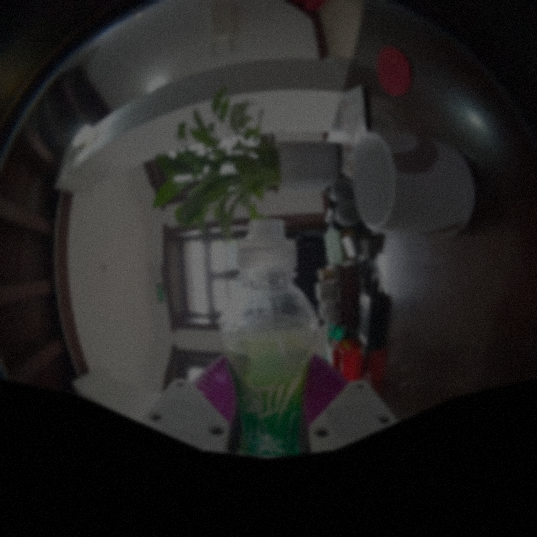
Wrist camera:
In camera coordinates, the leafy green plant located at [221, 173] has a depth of 56.1 centimeters.
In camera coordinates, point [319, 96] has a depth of 85.7 centimeters.
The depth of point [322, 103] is 92.4 centimeters.
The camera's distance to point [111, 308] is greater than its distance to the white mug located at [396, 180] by 217.6 centimeters.
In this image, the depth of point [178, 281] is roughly 372.2 centimeters.
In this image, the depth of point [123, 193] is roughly 258.5 centimeters.
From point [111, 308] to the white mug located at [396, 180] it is 324.6 centimeters.
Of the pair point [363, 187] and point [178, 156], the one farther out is point [178, 156].
